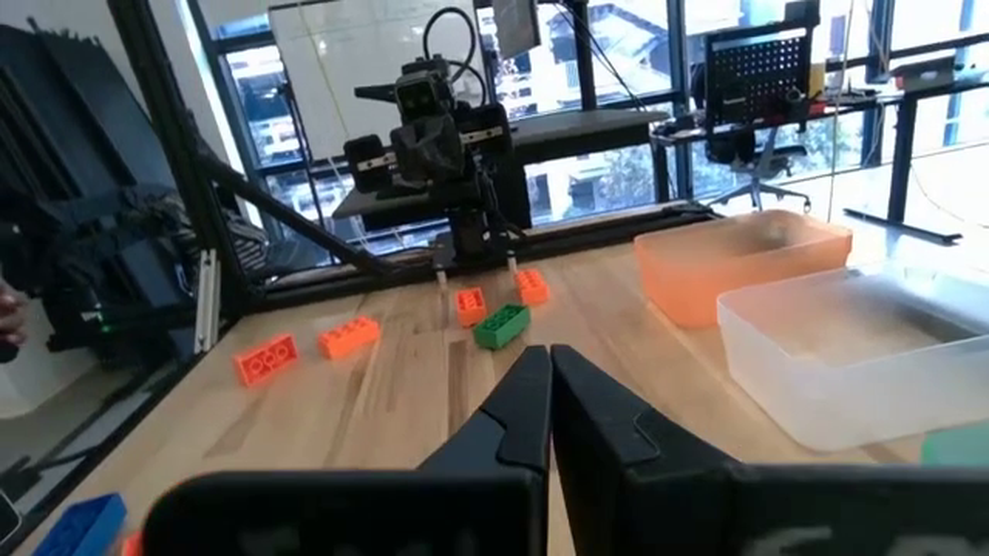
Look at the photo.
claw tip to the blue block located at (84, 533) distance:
38.8 centimetres.
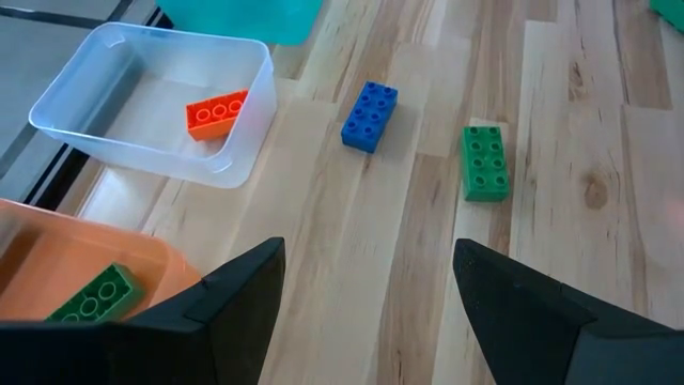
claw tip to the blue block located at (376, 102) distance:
23.2 centimetres.
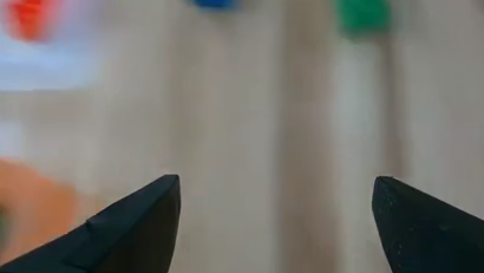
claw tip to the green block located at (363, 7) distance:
19.4 centimetres.
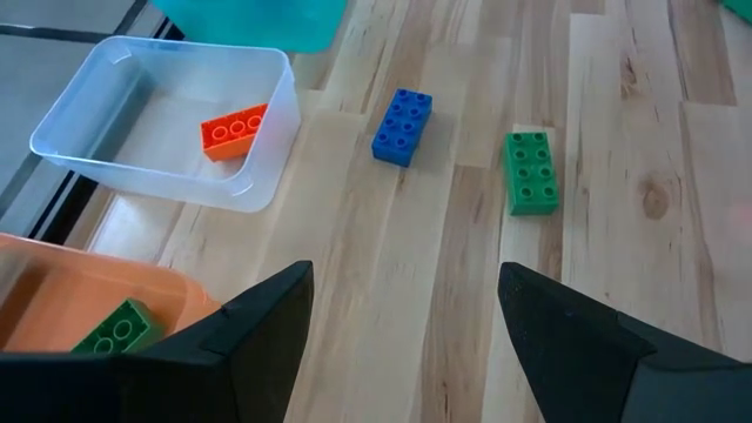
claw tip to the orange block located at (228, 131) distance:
27.7 centimetres.
